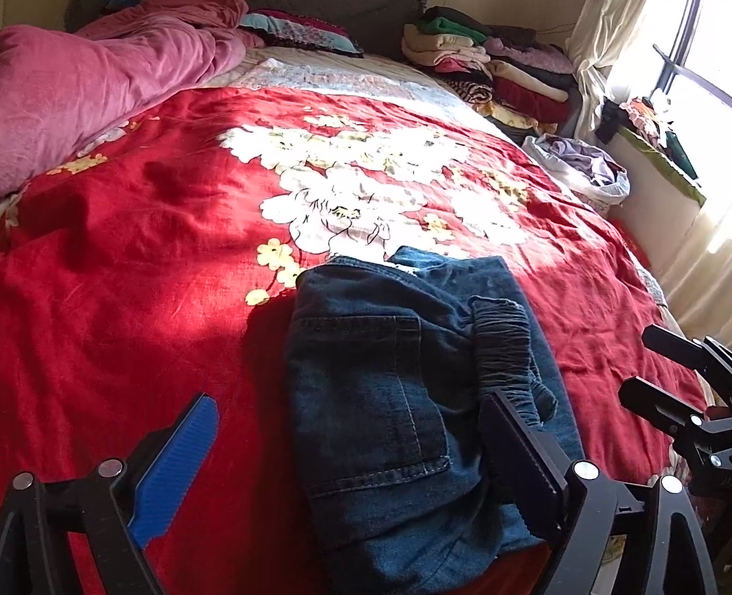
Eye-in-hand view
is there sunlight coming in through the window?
yes, bright sunlight is coming in from the window on the right.

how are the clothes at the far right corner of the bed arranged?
they're folded and stacked in piles.

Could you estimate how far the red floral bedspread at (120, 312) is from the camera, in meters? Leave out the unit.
0.187

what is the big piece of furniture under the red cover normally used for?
sleeping on

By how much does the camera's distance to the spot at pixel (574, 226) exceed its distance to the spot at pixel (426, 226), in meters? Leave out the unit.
0.091

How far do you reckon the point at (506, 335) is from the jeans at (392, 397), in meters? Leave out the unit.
0.073

